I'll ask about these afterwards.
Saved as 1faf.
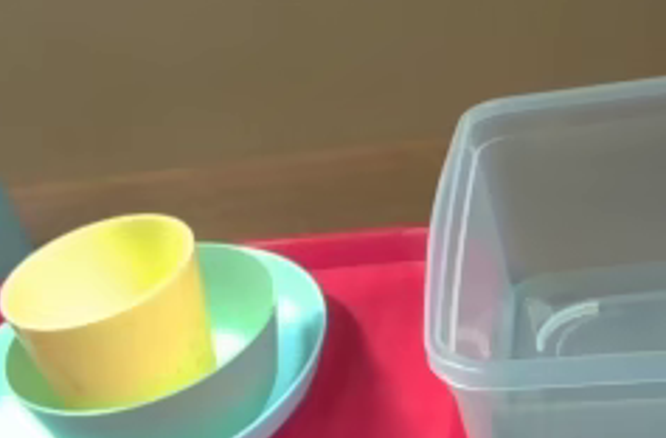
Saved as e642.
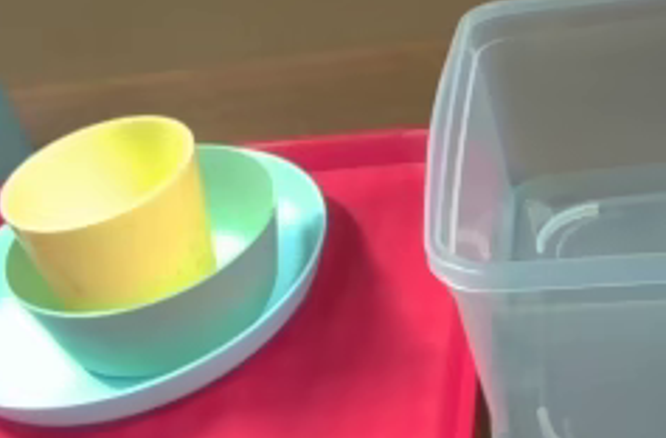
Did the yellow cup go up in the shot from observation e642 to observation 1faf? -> no
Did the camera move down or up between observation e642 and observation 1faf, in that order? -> up
